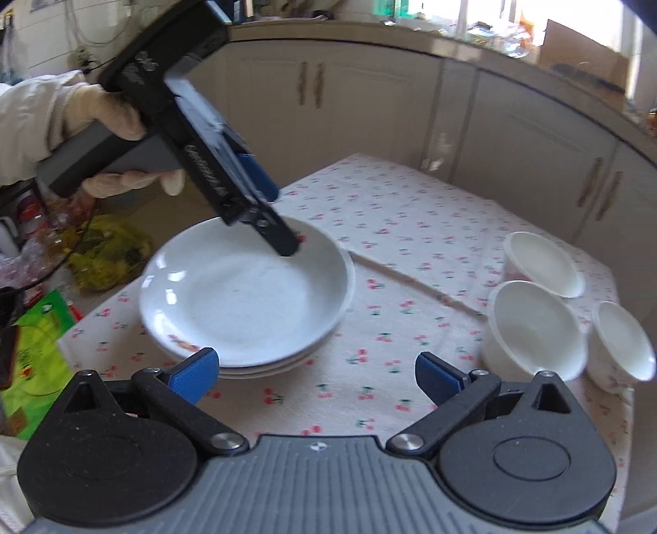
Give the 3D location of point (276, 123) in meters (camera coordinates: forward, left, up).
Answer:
(0.910, 0.137, 0.522)

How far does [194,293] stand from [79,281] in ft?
3.222

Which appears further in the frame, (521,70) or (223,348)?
(521,70)

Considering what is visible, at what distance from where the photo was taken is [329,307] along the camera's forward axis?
24.0 centimetres

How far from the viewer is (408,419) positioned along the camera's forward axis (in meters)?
0.201

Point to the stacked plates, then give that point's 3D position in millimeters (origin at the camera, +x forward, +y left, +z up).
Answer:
(246,296), at (267, 63, -13)

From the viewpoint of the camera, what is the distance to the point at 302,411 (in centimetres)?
20.4

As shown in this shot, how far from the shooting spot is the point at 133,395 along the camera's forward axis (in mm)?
78

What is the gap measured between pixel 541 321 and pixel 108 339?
40.6cm

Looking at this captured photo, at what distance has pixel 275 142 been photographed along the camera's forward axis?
0.961 m

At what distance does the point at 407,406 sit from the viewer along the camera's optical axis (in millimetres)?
209

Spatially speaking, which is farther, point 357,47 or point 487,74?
point 357,47

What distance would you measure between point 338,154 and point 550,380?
2.913ft

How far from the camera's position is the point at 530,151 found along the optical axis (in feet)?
1.753

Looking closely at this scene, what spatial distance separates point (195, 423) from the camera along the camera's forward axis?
62 mm

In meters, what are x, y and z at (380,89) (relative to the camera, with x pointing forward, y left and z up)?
(0.664, -0.160, 0.493)

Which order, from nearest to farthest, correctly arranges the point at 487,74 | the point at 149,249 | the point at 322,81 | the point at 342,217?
the point at 342,217 < the point at 487,74 < the point at 322,81 < the point at 149,249

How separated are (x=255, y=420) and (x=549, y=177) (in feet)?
2.496
